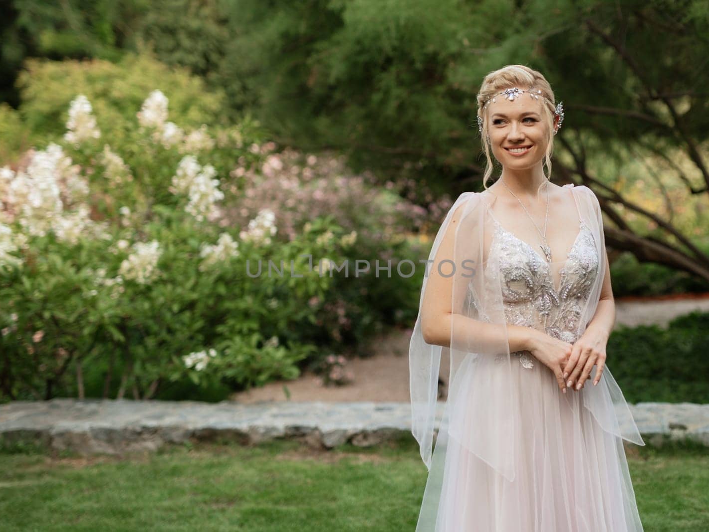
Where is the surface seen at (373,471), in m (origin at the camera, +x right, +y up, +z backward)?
(0.11, -1.16, -4.32)

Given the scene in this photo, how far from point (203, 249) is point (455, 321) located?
3505 millimetres

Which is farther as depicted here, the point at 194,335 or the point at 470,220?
the point at 194,335

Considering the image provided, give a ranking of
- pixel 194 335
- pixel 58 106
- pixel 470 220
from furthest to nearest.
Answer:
pixel 58 106
pixel 194 335
pixel 470 220

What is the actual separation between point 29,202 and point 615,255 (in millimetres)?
6166

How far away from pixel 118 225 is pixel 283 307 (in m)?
1.38

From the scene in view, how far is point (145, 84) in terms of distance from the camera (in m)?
11.6

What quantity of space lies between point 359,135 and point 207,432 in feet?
10.6

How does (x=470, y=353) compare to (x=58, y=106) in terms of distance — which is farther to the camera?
(x=58, y=106)

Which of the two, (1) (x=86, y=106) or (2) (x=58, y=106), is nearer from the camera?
(1) (x=86, y=106)

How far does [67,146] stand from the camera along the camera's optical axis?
5.58 meters

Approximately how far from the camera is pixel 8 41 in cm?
1640

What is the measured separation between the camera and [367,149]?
7.15 m

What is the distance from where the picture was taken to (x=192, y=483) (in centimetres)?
420

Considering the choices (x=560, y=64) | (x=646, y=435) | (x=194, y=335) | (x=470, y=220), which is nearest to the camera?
(x=470, y=220)

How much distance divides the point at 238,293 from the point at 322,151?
242 centimetres

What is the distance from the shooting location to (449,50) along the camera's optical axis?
18.2 ft

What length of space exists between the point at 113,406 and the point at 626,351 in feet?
17.7

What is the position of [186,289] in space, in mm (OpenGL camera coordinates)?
(-1124, -155, -5128)

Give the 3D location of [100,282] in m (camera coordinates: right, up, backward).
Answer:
(-1.65, -0.11, -4.98)

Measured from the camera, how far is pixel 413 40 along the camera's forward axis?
596 cm

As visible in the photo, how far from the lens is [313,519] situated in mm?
3695

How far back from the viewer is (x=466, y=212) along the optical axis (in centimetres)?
213
